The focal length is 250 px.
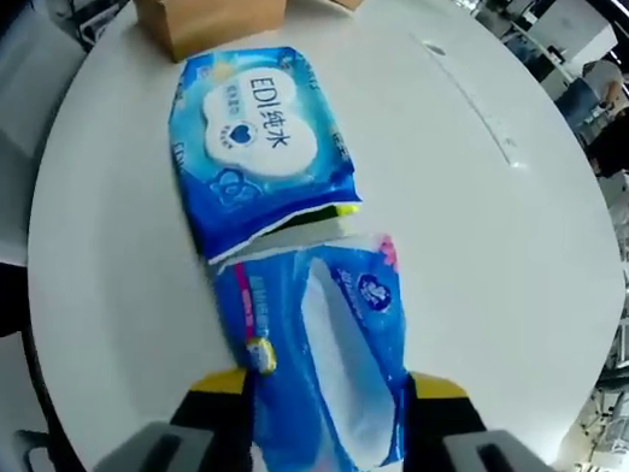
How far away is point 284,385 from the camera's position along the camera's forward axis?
0.312 ft

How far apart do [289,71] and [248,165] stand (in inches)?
3.97

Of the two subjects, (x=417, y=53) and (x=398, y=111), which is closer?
(x=398, y=111)

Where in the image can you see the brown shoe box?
[215,0]

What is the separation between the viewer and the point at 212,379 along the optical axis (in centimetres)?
8.5

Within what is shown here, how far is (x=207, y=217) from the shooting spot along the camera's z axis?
0.436 feet

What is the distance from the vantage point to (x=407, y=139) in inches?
8.77

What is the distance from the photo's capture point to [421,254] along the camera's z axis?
18.5 centimetres

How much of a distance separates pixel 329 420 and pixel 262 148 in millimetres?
154

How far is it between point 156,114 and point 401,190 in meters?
0.237

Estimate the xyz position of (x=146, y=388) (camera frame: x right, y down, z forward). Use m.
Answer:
(-0.116, 0.099, 0.121)

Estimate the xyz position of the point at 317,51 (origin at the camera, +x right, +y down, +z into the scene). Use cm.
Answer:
(0.0, -22.8, 25.2)

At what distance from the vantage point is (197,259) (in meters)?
0.156

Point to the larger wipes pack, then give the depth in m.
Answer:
(257, 145), 0.152 m

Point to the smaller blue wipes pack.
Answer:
(328,363)

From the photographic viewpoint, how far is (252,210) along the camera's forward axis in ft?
0.451

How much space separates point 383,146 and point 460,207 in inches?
3.60

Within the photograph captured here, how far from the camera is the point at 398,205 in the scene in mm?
195

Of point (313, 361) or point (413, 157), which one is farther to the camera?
point (413, 157)

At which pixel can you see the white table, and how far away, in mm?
[509,270], 199 mm

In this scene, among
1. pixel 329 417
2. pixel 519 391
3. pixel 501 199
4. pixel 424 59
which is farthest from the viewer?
pixel 424 59
